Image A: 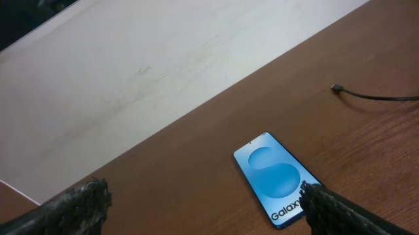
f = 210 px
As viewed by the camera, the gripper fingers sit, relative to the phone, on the left.
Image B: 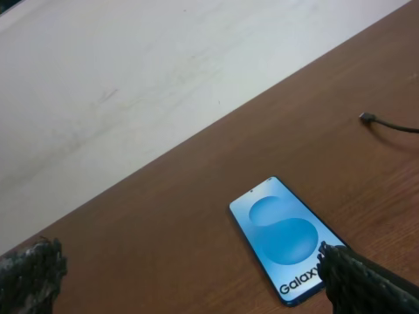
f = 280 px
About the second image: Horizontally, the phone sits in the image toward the right.
